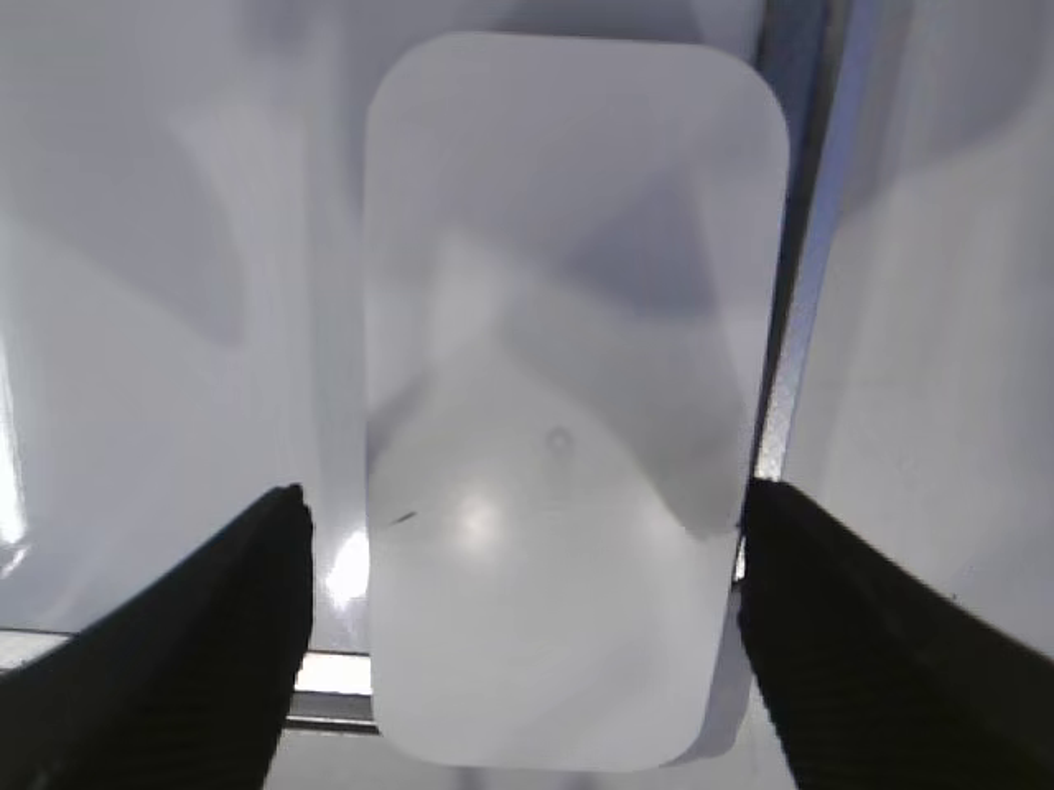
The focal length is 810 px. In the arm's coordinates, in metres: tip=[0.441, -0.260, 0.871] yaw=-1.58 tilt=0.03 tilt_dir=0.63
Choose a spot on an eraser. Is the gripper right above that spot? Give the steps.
Eraser: pixel (568, 397)
Where the gripper would land: (523, 503)
Error right in the picture ≈ 0.007 m
Error up in the picture ≈ 0.018 m
Picture right, in the arm's axes = (cos(yaw), sin(yaw)) = (cos(-1.58), sin(-1.58)) = (-0.009, -1.000)
Picture up, in the arm's axes = (-sin(yaw), cos(yaw)) = (1.000, -0.009)
Move = error right × picture right + error up × picture up = 0.007 × (-0.009, -1.000) + 0.018 × (1.000, -0.009) = (0.018, -0.007) m
Target = tip + move = (0.441, -0.260) + (0.018, -0.007) = (0.459, -0.267) m
Distance to move = √(0.018² + (-0.007)²) = 0.019 m
Lined up (within 0.02 m)? 0.019 < 0.02, so yes
